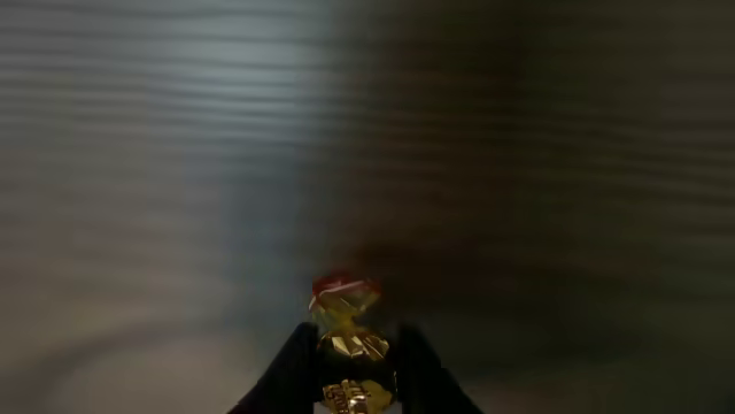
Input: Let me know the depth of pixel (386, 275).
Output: 103 mm
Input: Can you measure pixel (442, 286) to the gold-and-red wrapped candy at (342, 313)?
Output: 31 mm
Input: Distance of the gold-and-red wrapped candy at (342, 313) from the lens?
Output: 89 mm
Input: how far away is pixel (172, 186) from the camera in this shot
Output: 96 mm
